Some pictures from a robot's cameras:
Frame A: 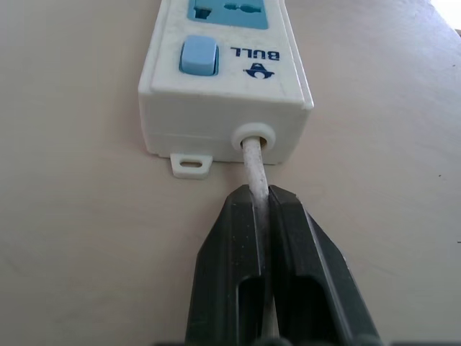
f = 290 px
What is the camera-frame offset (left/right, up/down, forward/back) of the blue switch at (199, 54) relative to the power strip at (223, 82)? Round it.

1 cm to the left, 1 cm up, 0 cm forward.

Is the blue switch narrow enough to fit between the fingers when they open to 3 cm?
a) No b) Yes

b)

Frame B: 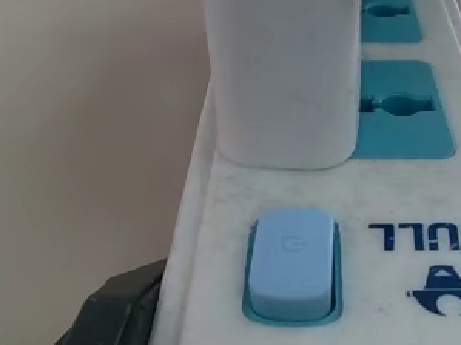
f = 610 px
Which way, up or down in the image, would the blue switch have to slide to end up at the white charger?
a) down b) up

b)

